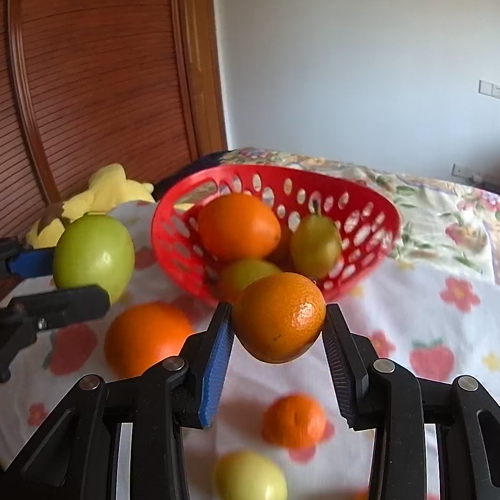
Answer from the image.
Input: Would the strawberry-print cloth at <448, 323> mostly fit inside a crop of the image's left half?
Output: No
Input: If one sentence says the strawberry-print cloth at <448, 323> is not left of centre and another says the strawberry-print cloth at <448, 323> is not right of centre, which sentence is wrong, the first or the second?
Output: The second
